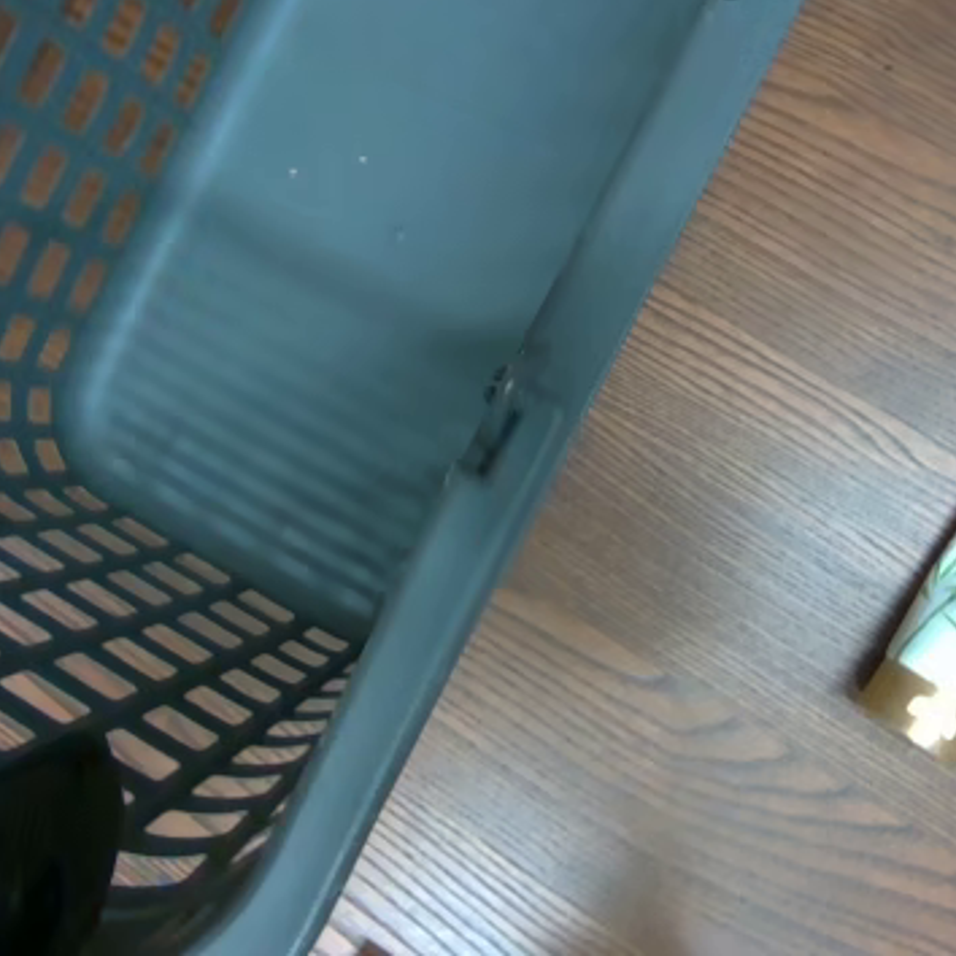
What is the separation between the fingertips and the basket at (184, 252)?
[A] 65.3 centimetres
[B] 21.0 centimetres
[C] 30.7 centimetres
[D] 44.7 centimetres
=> [D]
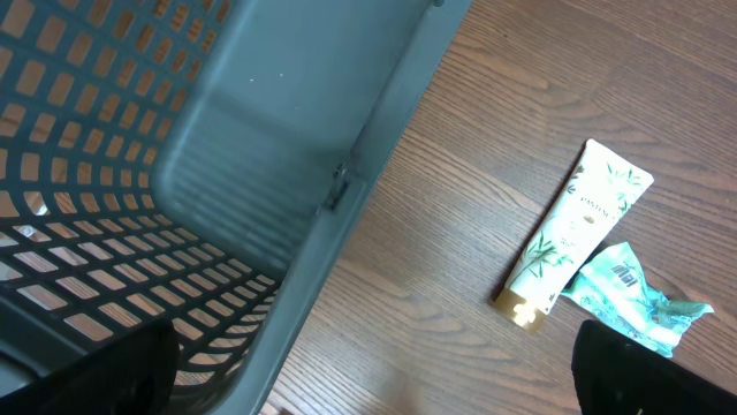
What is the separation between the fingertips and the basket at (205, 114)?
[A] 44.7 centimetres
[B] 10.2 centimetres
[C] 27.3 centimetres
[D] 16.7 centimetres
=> [A]
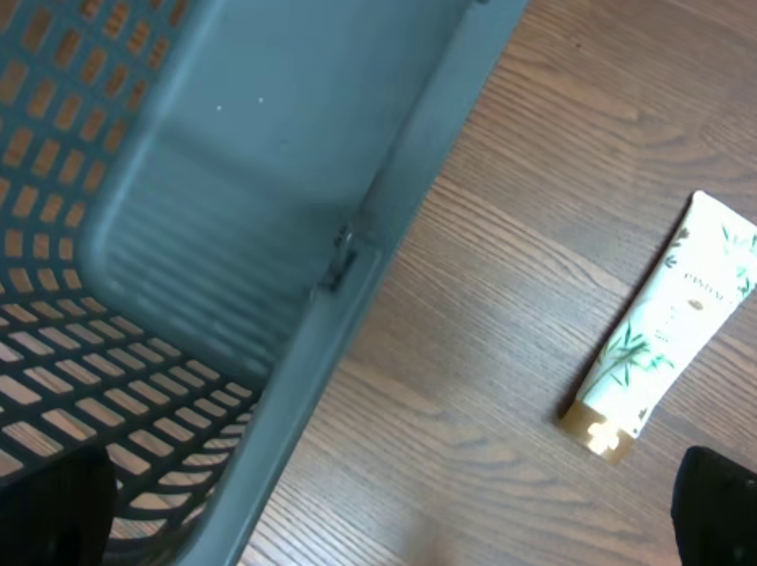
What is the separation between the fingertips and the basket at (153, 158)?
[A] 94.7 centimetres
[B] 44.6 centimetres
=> [B]
